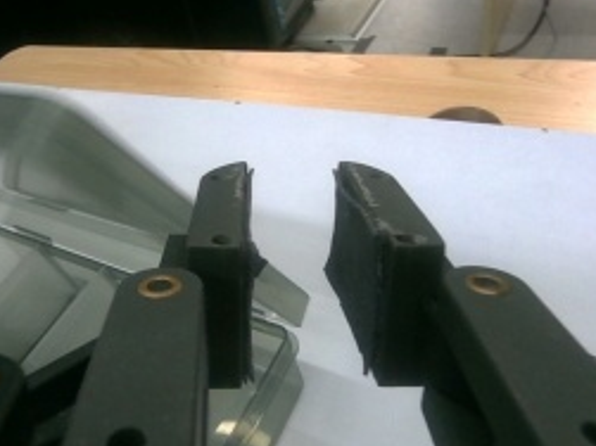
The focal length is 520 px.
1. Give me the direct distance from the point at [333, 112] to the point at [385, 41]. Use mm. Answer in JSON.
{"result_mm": 1517}
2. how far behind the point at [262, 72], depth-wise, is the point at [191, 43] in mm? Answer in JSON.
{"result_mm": 962}
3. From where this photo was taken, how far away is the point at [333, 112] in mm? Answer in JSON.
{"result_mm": 346}
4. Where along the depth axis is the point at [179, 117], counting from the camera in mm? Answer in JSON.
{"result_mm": 381}
